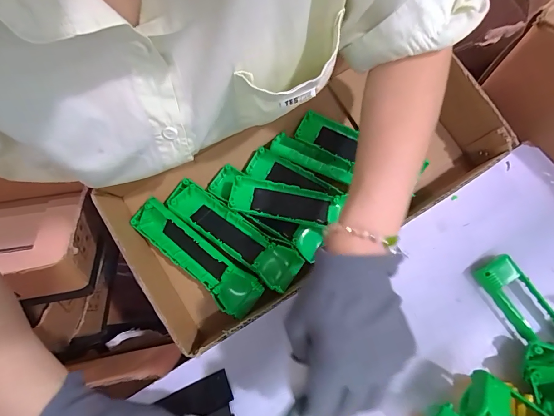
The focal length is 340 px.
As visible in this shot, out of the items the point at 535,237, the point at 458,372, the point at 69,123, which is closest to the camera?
the point at 69,123

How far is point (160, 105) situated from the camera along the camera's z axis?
24.7 cm

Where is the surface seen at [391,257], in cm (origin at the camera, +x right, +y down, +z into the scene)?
(8.4, 3.7, 24.9)

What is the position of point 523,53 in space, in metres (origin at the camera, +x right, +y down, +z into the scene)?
(0.273, -0.171, 0.374)

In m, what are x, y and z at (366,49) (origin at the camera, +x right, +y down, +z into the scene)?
(0.074, -0.130, 0.278)

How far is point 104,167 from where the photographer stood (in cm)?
28.0

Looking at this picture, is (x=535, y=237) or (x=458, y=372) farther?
(x=535, y=237)

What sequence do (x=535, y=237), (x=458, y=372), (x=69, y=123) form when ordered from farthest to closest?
1. (x=535, y=237)
2. (x=458, y=372)
3. (x=69, y=123)

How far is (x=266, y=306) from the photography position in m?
0.34

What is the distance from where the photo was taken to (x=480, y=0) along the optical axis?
9.82 inches

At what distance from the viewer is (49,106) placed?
0.22 metres

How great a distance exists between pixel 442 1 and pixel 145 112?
0.23 m

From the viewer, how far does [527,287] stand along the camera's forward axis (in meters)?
0.36

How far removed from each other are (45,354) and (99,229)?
0.764ft

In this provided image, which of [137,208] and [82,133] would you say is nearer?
[82,133]

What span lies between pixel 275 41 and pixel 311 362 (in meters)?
0.23

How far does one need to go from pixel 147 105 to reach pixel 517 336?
0.41 metres

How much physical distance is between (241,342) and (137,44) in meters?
0.29

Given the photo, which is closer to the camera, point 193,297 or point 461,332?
point 461,332

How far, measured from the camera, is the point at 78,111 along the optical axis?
235 mm

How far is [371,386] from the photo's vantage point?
8.59 inches

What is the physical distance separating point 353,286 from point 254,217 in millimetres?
195

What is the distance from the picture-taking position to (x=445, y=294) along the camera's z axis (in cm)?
36.8
